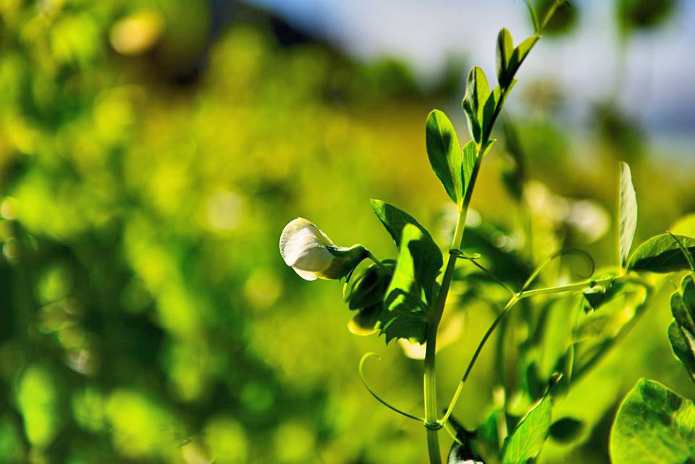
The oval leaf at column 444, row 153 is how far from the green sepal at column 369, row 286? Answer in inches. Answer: 1.6 inches
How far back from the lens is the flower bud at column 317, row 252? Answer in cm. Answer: 24.8 centimeters
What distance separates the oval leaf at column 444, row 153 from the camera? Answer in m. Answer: 0.264 meters
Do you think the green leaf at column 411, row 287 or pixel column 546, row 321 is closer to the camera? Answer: The green leaf at column 411, row 287
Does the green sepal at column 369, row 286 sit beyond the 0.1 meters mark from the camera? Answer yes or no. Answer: Yes
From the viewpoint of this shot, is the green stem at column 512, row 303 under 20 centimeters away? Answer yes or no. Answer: No
